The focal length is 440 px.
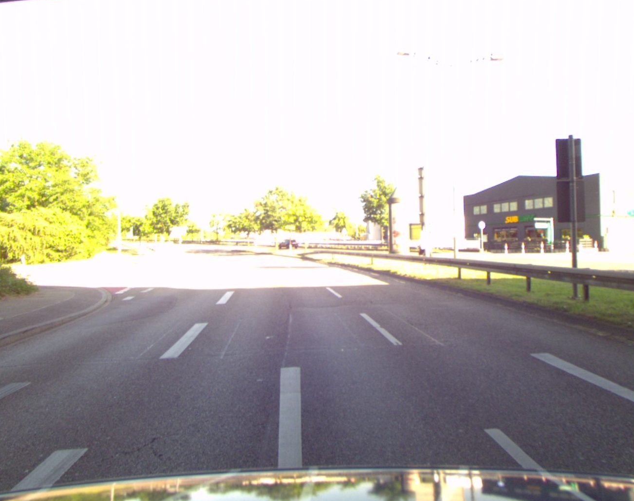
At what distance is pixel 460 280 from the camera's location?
1460 cm

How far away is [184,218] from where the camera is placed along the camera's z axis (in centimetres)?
5545

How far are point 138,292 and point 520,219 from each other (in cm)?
4390

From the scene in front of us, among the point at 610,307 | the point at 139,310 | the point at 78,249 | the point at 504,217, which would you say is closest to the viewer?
the point at 610,307

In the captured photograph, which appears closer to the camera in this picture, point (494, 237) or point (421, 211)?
point (421, 211)

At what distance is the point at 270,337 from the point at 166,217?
4981 centimetres

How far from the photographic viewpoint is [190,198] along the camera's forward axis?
5823 centimetres

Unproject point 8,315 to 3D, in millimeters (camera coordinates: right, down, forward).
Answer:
(-7363, 1563, 10613)

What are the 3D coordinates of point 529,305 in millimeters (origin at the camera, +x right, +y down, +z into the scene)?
(4466, 1157, 9412)

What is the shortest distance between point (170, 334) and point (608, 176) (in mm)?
44967

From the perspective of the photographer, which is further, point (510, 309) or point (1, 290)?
point (1, 290)

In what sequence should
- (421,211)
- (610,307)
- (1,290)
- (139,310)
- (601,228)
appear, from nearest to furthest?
(610,307) → (139,310) → (1,290) → (421,211) → (601,228)

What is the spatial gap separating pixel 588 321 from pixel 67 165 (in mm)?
62321

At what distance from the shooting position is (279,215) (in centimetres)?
5942

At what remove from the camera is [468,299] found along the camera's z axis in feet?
38.3

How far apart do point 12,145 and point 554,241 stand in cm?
6255

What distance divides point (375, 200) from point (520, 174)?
16510 mm

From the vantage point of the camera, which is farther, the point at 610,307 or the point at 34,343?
the point at 610,307

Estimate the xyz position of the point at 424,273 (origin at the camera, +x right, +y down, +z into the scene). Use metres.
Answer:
(4.34, 0.95, 18.02)

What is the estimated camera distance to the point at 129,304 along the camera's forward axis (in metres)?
13.8

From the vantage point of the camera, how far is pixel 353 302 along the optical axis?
12.2 meters

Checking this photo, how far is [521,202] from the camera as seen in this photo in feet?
162

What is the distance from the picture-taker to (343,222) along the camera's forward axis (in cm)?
6549
